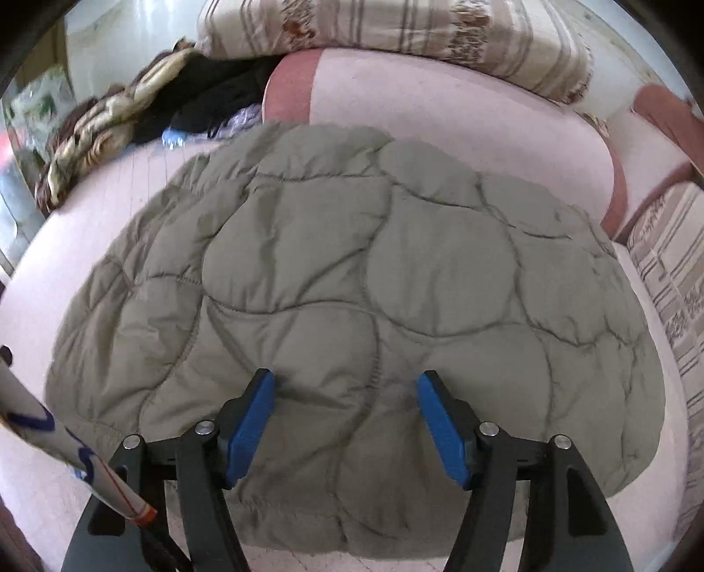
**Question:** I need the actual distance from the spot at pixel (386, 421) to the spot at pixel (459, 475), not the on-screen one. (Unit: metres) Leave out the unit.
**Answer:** 0.049

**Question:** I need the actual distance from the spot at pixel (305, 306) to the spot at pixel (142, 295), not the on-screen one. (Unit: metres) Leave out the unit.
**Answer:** 0.100

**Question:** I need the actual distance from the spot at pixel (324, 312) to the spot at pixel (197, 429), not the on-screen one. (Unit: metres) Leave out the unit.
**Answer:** 0.078

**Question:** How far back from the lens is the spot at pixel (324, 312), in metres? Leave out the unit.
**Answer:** 0.128

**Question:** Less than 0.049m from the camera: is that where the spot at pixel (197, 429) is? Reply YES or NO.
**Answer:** NO

